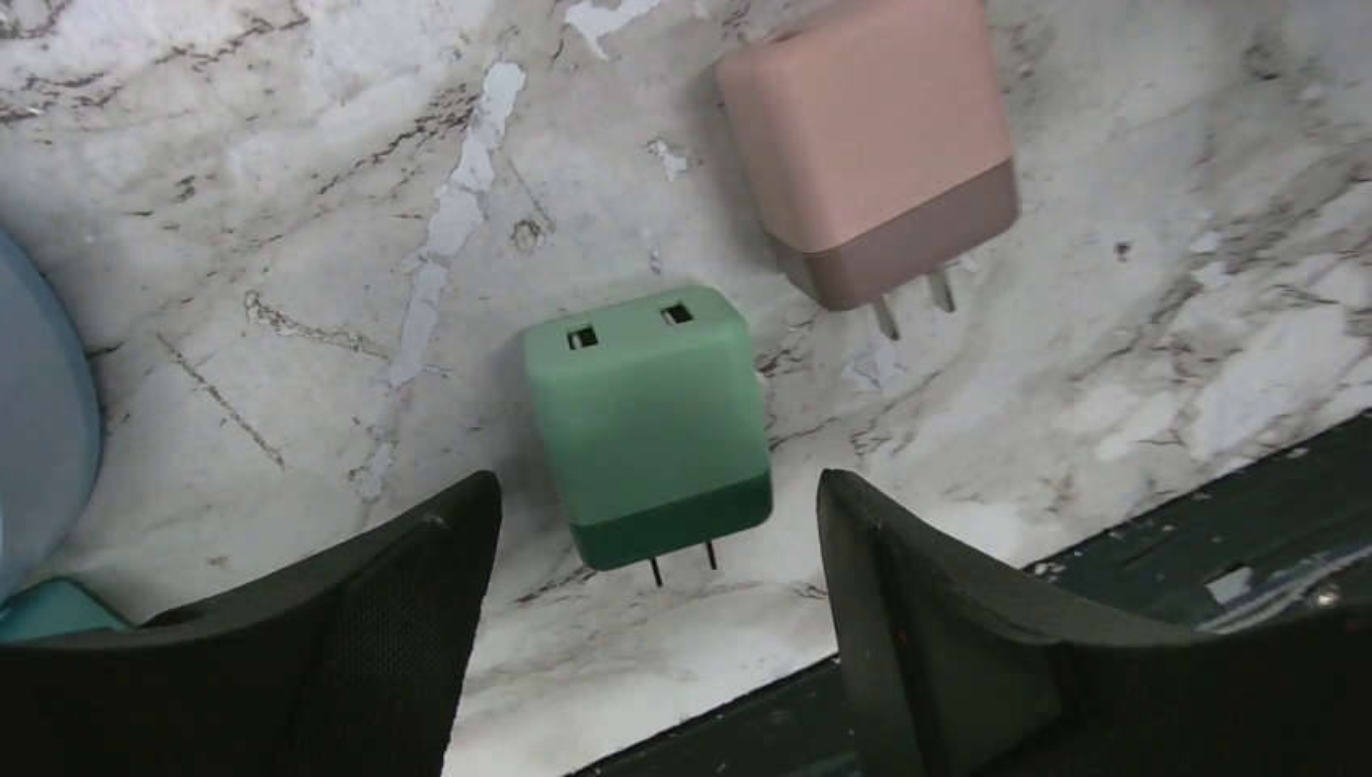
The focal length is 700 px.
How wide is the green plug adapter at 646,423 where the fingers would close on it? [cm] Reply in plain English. The width across the green plug adapter at 646,423 works out to 4.1 cm.
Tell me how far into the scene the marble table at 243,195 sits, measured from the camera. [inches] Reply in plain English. The distance from the camera to the marble table at 243,195 is 4.6 in.
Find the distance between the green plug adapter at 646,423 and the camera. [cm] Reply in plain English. Looking through the camera, the green plug adapter at 646,423 is about 12.5 cm away.
